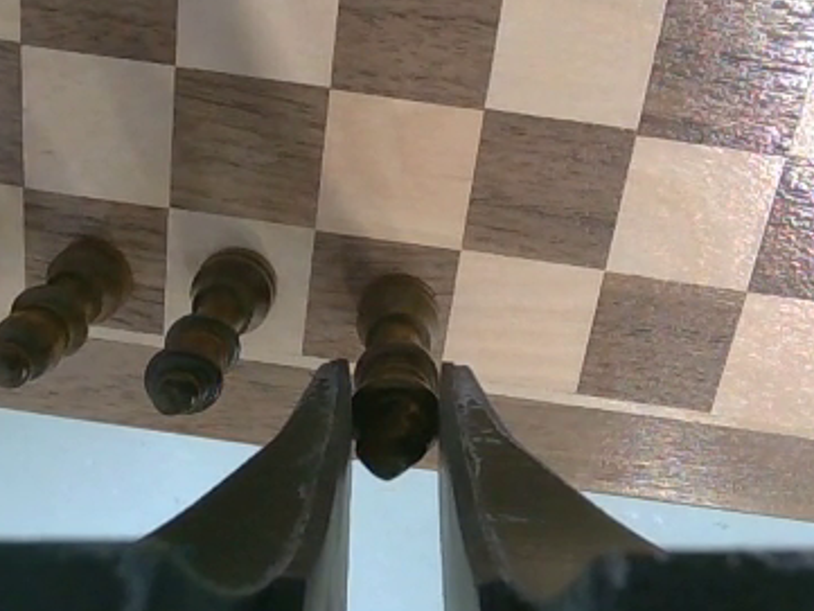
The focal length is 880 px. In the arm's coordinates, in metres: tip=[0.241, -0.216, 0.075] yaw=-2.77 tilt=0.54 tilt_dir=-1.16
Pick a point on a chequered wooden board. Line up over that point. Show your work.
Chequered wooden board: pixel (623, 71)
Going straight down, the gripper lands at: (399, 347)
Gap right in the picture ≈ 0.042 m
Gap up in the picture ≈ 0.044 m
Picture right, in the arm's axes = (cos(yaw), sin(yaw)) = (cos(-2.77), sin(-2.77)) = (-0.932, -0.363)
Picture up, in the arm's axes = (-sin(yaw), cos(yaw)) = (0.363, -0.932)
Move = gap right * picture right + gap up * picture up = 0.042 * (-0.932, -0.363) + 0.044 * (0.363, -0.932) = (-0.023, -0.056) m
Target = tip + move = (0.241, -0.216) + (-0.023, -0.056) = (0.218, -0.272) m
Distance to move = sqrt((-0.023)^2 + (-0.056)^2) = 0.061 m
Lined up before the move (within 0.02 m)? 0.061 >= 0.02, so no
